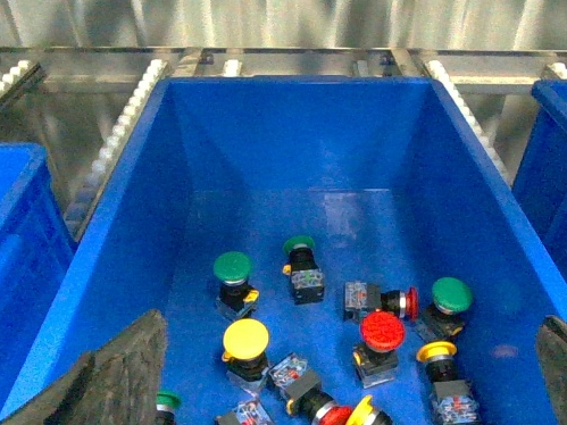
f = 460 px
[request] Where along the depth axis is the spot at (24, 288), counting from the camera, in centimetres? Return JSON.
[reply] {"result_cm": 40.3}
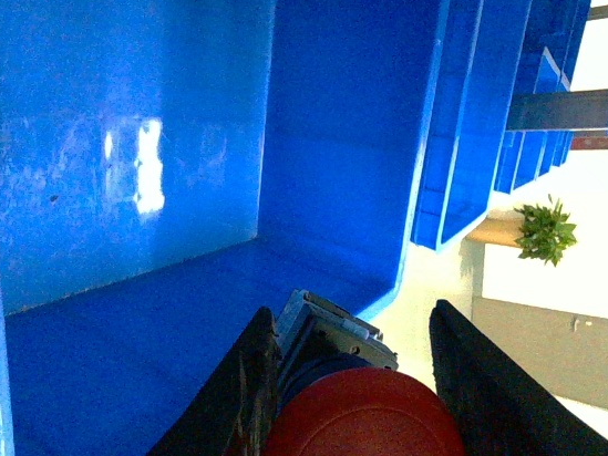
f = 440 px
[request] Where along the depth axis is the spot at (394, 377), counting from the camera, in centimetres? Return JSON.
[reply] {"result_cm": 7.9}
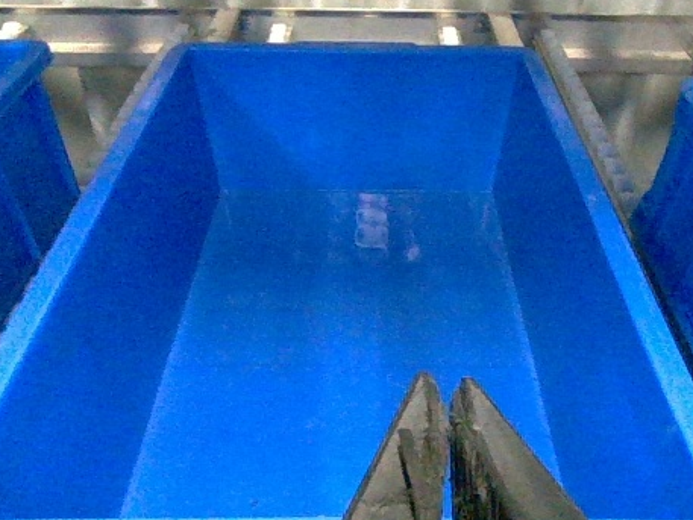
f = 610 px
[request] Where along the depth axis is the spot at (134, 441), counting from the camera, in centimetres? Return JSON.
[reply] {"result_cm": 45.4}
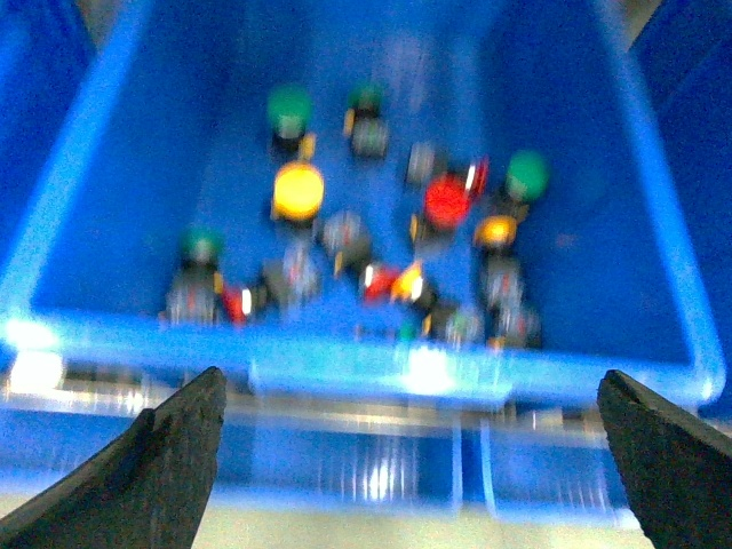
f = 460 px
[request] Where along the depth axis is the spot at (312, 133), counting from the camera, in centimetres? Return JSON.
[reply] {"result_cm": 47.4}
